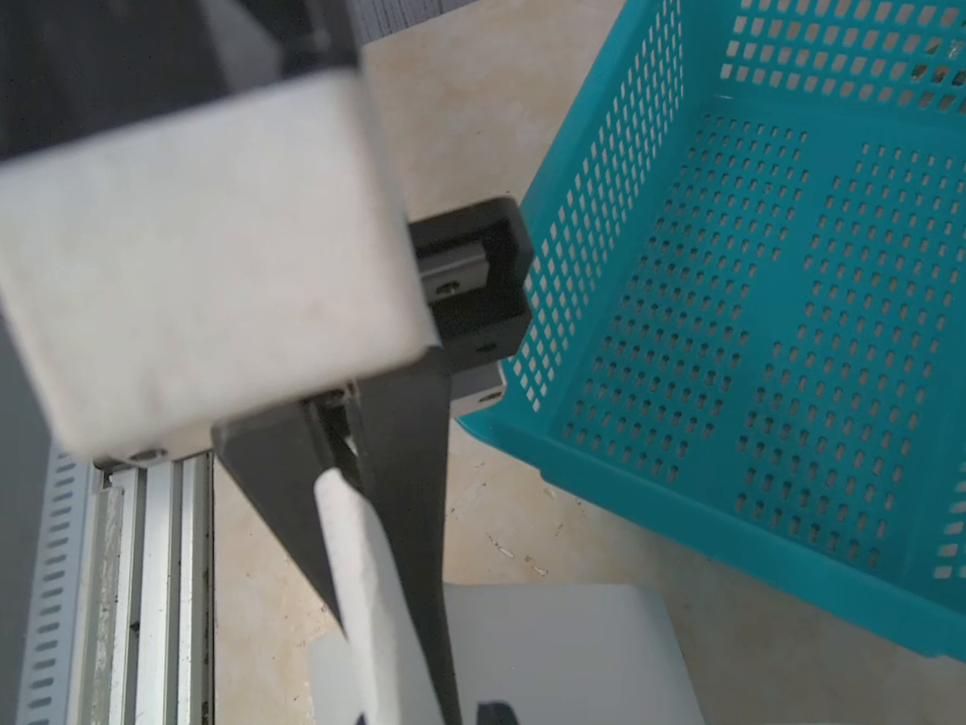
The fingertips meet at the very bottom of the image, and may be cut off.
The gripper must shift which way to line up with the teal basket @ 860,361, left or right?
Confirmed: right.
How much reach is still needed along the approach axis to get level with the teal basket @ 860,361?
About 0.220 meters along the axis.
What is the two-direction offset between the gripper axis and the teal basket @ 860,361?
Shift 0.239 meters right and 0.022 meters down.
